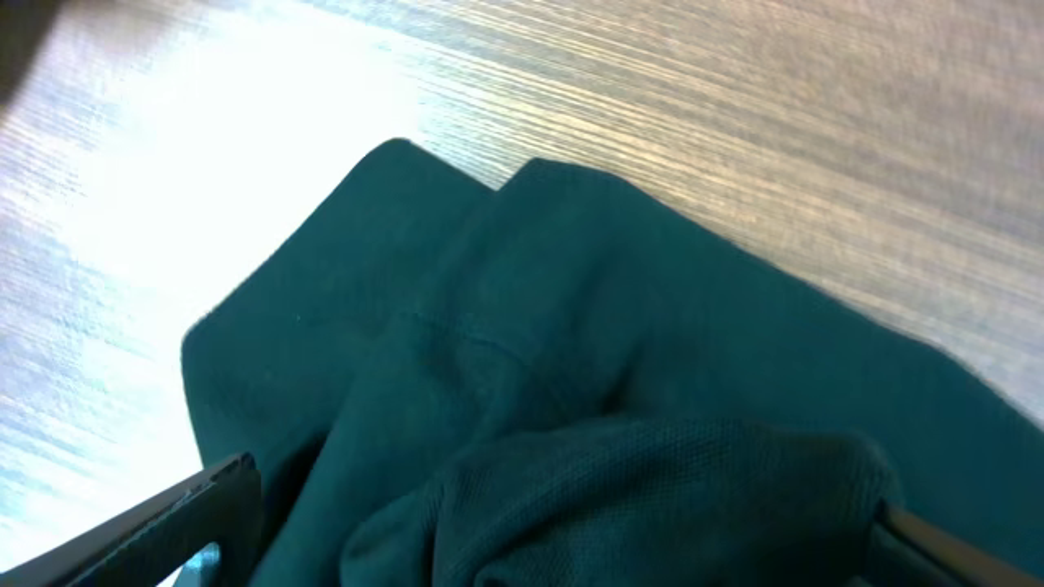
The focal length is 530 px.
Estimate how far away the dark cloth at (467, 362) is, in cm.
18.7
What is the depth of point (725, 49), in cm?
21.8
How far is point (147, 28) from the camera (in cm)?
22.6
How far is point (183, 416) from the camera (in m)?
0.192
